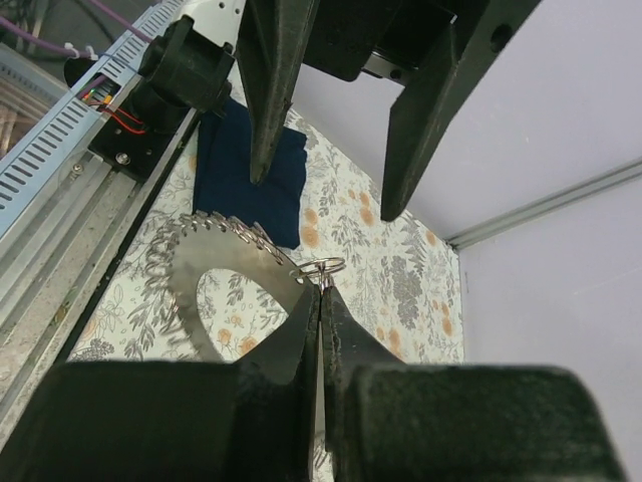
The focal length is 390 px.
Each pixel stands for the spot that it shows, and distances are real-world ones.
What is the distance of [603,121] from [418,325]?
52.8cm

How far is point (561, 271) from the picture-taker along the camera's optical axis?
0.820 meters

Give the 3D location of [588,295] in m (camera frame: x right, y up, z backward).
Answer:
(0.513, -0.097, -0.755)

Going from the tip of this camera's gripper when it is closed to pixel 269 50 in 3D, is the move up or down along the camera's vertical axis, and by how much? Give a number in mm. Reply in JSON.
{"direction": "up", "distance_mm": 91}

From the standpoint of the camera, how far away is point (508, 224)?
968 mm

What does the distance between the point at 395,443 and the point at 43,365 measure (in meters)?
0.410

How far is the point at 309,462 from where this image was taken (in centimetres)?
7.0

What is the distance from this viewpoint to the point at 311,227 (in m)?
0.655

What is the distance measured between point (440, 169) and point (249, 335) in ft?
1.996

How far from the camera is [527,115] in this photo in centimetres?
75.9

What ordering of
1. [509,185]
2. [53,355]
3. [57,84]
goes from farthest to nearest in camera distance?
[509,185], [57,84], [53,355]

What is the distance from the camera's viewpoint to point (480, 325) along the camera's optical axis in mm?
895

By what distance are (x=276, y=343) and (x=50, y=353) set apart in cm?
35.5

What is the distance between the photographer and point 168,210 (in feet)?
1.580

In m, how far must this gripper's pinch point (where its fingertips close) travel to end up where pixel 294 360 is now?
0.071

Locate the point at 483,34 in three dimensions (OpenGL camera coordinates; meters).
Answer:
(0.058, 0.077, -0.142)

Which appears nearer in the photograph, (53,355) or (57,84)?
(53,355)

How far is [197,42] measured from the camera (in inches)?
15.83

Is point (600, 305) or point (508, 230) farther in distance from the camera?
point (508, 230)

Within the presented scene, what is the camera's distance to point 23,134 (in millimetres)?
397

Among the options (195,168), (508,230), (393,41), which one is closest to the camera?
(393,41)

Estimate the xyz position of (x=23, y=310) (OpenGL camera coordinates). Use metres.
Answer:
(-0.267, -0.058, -0.344)

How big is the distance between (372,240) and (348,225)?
0.067m

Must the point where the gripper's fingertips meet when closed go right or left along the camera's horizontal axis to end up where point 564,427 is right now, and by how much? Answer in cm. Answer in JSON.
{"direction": "right", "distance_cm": 2.0}

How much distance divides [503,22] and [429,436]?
0.158 meters

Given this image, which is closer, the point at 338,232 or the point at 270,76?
the point at 270,76

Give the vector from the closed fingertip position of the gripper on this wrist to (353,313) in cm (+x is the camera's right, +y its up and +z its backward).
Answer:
(4.9, -9.4, -50.2)
